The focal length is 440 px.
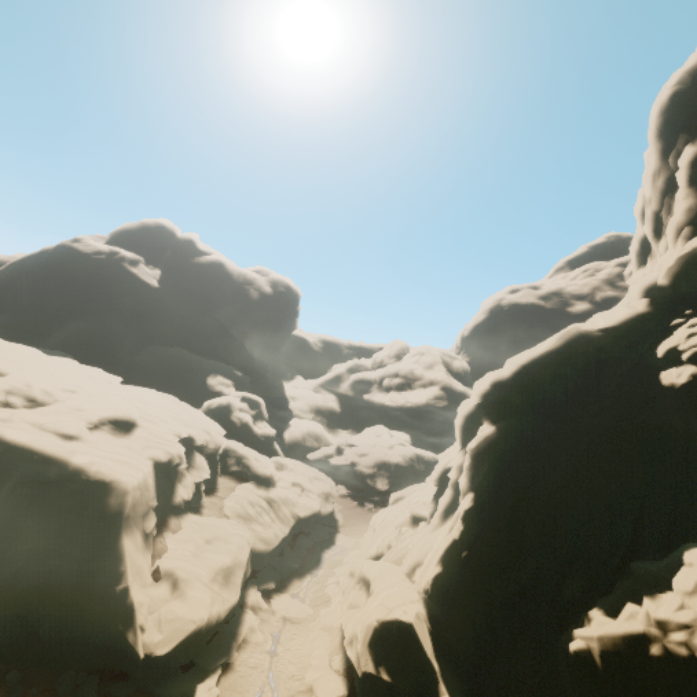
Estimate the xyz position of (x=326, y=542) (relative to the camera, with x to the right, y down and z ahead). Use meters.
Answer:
(-2.01, 17.48, 39.48)

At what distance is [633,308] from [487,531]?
1319 centimetres

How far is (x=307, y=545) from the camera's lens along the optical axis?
36.9 metres

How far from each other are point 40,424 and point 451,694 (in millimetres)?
24423

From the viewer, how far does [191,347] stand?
66436mm

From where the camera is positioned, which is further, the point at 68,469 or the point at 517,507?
the point at 68,469

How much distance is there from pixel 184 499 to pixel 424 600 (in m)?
16.1

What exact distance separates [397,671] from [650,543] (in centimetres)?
1140

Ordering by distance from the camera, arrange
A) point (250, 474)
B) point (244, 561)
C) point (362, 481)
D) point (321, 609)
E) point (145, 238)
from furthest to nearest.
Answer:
point (145, 238) > point (362, 481) > point (250, 474) > point (321, 609) > point (244, 561)

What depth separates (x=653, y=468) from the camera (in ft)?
56.8

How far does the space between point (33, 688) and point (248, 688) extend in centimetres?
890

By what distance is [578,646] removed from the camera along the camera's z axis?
44.1ft

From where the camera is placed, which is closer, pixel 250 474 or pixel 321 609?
pixel 321 609

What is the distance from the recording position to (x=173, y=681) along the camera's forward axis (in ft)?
63.1

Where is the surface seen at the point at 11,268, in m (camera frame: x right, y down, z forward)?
(-43.73, -10.29, 56.88)

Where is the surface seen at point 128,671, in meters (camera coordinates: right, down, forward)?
(-9.23, 13.56, 18.31)

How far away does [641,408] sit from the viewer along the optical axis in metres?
18.3

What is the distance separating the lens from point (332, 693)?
20.7m

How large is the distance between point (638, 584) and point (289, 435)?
6248 centimetres

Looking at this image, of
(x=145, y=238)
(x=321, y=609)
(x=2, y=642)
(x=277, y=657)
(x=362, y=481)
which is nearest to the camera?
(x=2, y=642)

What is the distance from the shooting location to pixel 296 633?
87.2 feet

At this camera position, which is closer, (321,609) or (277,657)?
(277,657)

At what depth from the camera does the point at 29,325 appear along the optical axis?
52.8 m
